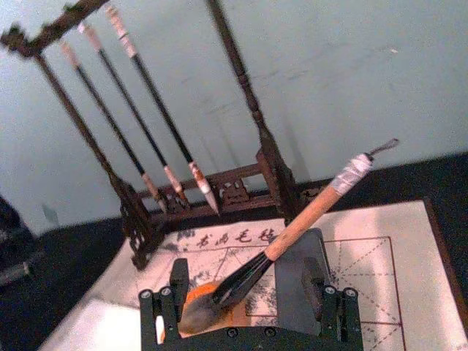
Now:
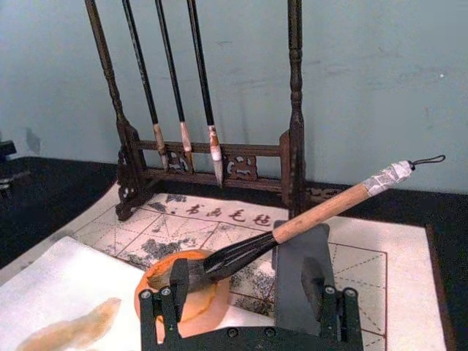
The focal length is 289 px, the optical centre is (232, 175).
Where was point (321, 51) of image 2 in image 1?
[275, 62]
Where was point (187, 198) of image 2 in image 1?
[195, 231]
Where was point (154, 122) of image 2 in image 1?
[142, 173]
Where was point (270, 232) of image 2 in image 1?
[263, 252]
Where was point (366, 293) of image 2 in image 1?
[376, 284]
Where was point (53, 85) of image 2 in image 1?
[51, 160]
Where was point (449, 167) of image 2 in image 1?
[433, 132]
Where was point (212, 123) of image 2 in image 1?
[191, 160]
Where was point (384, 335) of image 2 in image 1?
[399, 323]
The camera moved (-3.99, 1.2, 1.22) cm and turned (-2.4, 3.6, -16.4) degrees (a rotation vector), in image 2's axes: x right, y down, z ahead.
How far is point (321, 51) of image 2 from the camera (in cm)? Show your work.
Same point in image 1: (275, 62)
Lens distortion: small
Without the rotation = (275, 62) rotated by (2.4, -3.6, 16.4) degrees = (289, 64)
Disparity in x = 289 − 321 = -32 px
Pixels from centre = 289 − 232 = 57 px
Depth = (focal length × move right − pixels from centre × move ahead) / disparity = (289 × (-3.99) − 57 × 1.22) / (-32) = (-1153.11 − 69.54) / (-32) = -1222.65 / (-32) = 38.2 cm
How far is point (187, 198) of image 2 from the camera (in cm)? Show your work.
Same point in image 1: (195, 231)
Lens distortion: small
Without the rotation = (195, 231) rotated by (2.4, -3.6, 16.4) degrees = (164, 204)
Disparity in x = 164 − 187 = -23 px
Pixels from centre = 164 − 232 = -68 px
Depth = (focal length × move right − pixels from centre × move ahead) / disparity = (289 × (-3.99) − (-68) × 1.22) / (-23) = (-1153.11 − (-82.96)) / (-23) = -1070.15 / (-23) = 46.5 cm
